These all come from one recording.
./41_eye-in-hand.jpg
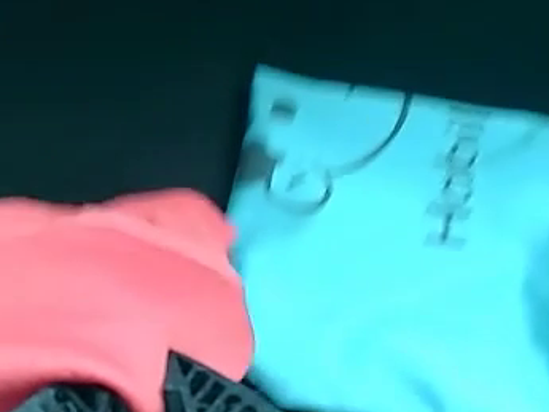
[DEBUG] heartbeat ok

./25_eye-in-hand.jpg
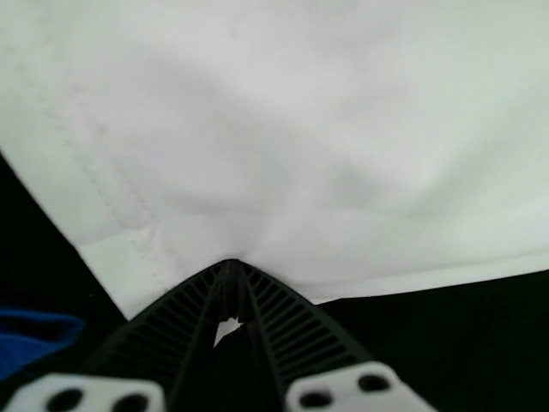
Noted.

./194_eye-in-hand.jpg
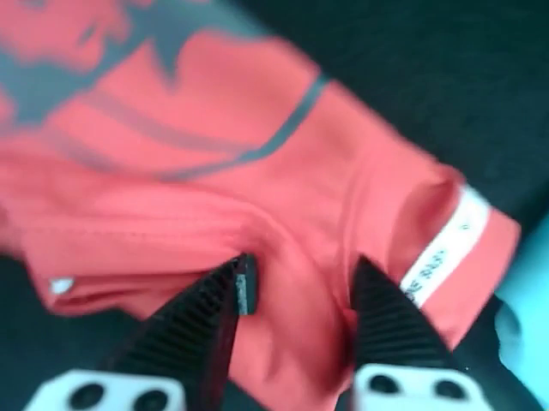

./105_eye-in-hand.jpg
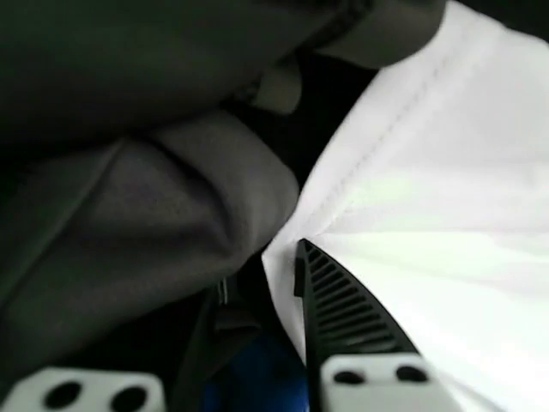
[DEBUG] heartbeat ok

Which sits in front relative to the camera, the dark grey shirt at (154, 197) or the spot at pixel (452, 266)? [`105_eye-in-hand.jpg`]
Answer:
the dark grey shirt at (154, 197)
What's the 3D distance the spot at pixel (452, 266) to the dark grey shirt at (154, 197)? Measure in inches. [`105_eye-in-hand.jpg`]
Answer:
4.6 inches
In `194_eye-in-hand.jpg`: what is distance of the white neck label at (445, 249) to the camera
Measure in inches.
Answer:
4.8 inches
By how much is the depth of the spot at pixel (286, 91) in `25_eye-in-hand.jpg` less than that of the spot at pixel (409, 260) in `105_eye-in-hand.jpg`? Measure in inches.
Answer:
1.0 inches
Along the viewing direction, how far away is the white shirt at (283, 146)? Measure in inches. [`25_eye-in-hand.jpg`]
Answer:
5.0 inches
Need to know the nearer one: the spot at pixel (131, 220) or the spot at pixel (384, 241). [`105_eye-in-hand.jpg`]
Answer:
the spot at pixel (131, 220)
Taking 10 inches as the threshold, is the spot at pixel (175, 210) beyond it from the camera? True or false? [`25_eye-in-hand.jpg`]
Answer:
false
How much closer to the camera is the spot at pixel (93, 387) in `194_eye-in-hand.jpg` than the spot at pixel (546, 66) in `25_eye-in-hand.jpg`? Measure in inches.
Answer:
2.0 inches
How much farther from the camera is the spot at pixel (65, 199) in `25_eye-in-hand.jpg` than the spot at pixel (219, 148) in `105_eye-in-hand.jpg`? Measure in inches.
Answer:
1.4 inches
